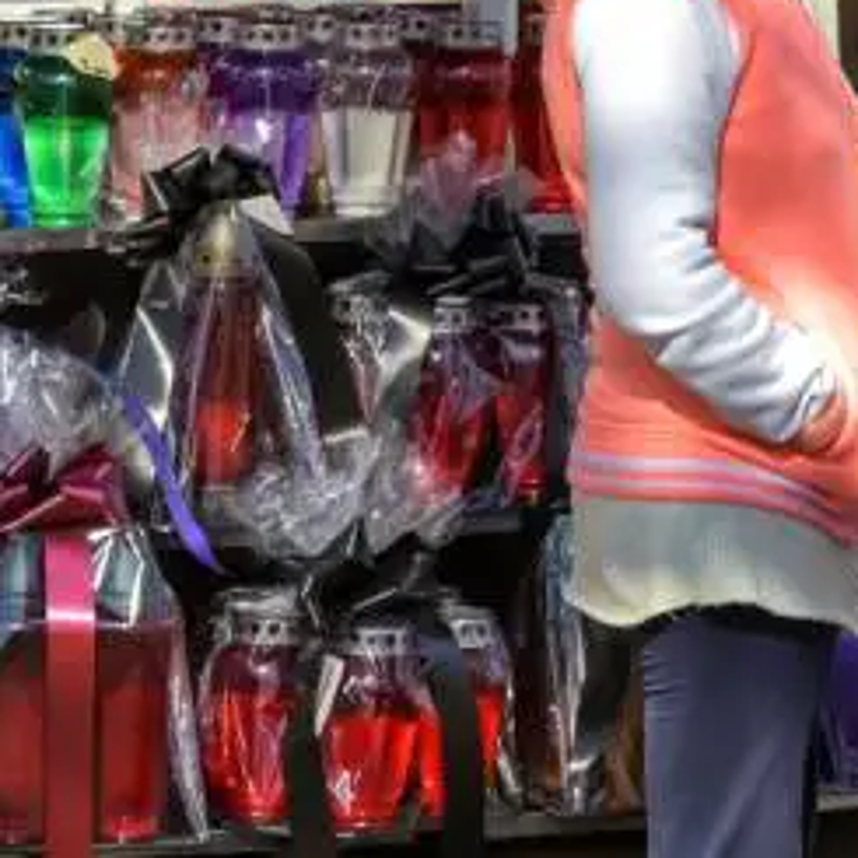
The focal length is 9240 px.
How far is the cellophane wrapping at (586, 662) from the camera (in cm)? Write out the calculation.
Edges: (565, 512), (571, 815)
Physical size ≈ 38.3 cm
Size in pixels = √((571 - 565)² + (815 - 512)²) = 303 px
Distance from the camera = focal length · physical size / size in pixels = 9240 · 38.3 / 303 = 1168.0 cm
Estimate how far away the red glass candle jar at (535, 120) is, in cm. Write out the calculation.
Edges: (520, 3), (553, 213)
Physical size ≈ 28.0 cm
Size in pixels = √((553 - 520)² + (213 - 3)²) = 213 px
Distance from the camera = focal length · physical size / size in pixels = 9240 · 28.0 / 213 = 1214.6 cm
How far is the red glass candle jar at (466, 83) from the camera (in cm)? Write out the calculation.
Edges: (480, 21), (477, 160)
Physical size ≈ 18.0 cm
Size in pixels = √((480 - 477)² + (160 - 21)²) = 139 px
Distance from the camera = focal length · physical size / size in pixels = 9240 · 18.0 / 139 = 1196.5 cm
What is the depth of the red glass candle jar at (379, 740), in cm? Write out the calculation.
Edges: (379, 623), (366, 833)
Physical size ≈ 25.9 cm
Size in pixels = √((379 - 366)² + (833 - 623)²) = 210 px
Distance from the camera = focal length · physical size / size in pixels = 9240 · 25.9 / 210 = 1139.6 cm
